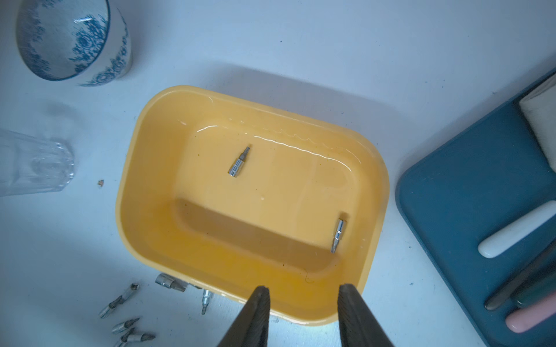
(1) Lateral offset direction of the storage box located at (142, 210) relative to the TCP: left or right?
Solution: Left
(2) How far forward along the gripper's pointing direction does the storage box sit relative to the gripper's fingertips, in centimeters?
Solution: Around 12.1 cm
